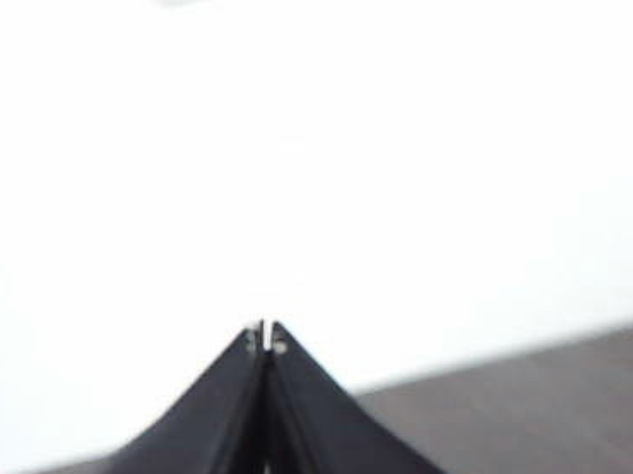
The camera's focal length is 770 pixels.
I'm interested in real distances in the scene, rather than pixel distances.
[request] Straight-line distance, the spot at pixel <431, 88> to the spot at pixel <305, 231>? No need to be exact.
[reply] 204 mm
[request] Give me the direct distance from the spot at pixel <560, 382> to the spot at pixel <519, 243>. No need to be exact.
[reply] 156 mm
[request] Tell me the distance between the camera and the spot at pixel <464, 43>. No need to be exact.
[reply] 822 mm
[request] How far into the scene is the spot at pixel <519, 243>, counting from the camera? No need to be exact.
[reply] 903 mm
[request] How much distance separates the camera from the spot at pixel <305, 231>? No need to be exact.
[reply] 843 mm
